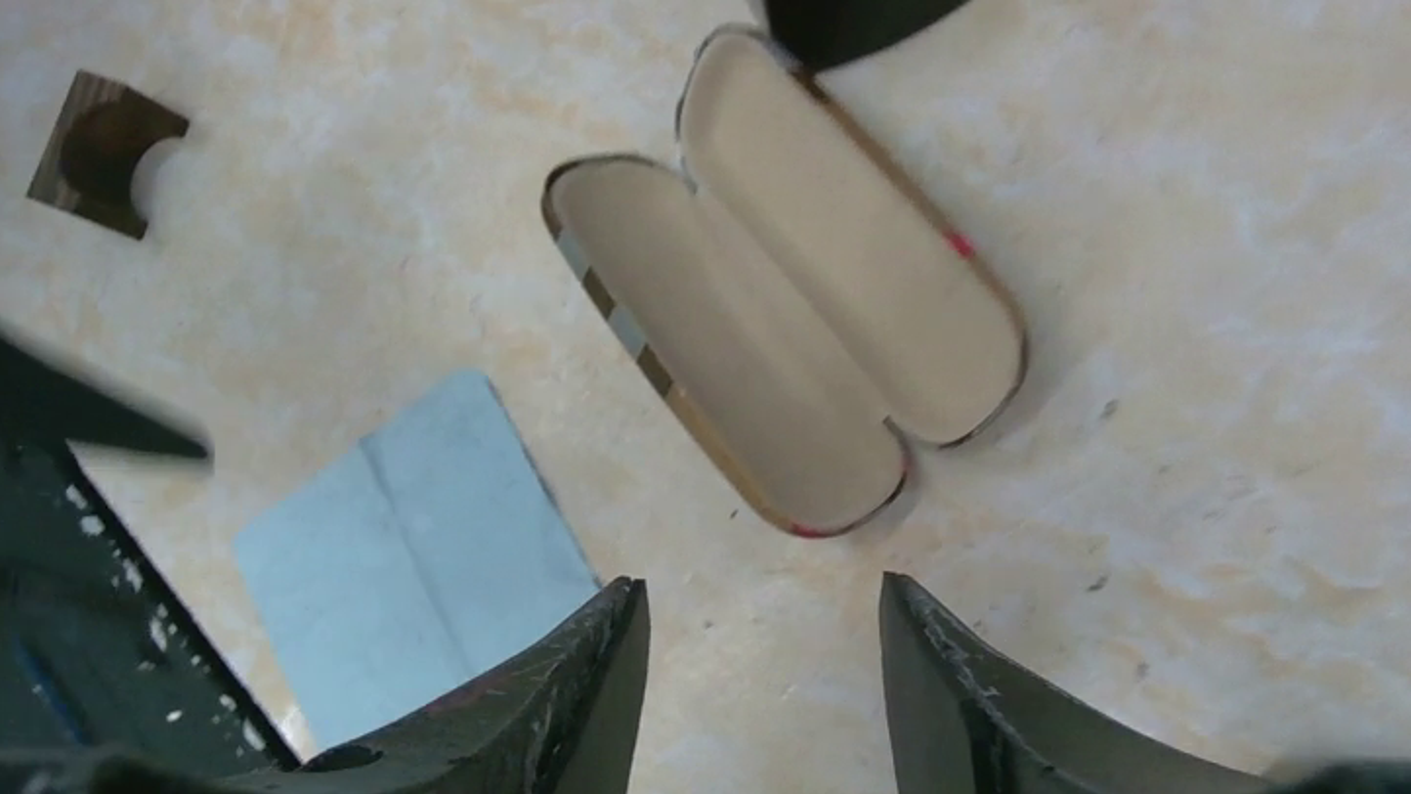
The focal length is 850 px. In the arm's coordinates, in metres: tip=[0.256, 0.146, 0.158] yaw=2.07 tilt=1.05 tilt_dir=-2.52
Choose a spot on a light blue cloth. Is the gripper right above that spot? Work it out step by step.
Light blue cloth: at (415, 568)
Where the gripper would land: (855, 607)
Error right in the image: about -0.172 m
Error up in the image: about 0.014 m
Image right, in the arm's axes = (cos(yaw), sin(yaw)) = (cos(2.07), sin(2.07)) = (-0.479, 0.878)
Image up, in the arm's axes = (-sin(yaw), cos(yaw)) = (-0.878, -0.479)
Move = error right * image right + error up * image up = -0.172 * (-0.479, 0.878) + 0.014 * (-0.878, -0.479) = (0.070, -0.158) m
Goal = tip + move = (0.256, 0.146) + (0.070, -0.158) = (0.326, -0.012) m
Distance to move = sqrt(0.070^2 + (-0.158)^2) = 0.173 m
Lined up (within 0.02 m)? 0.173 >= 0.02, so no
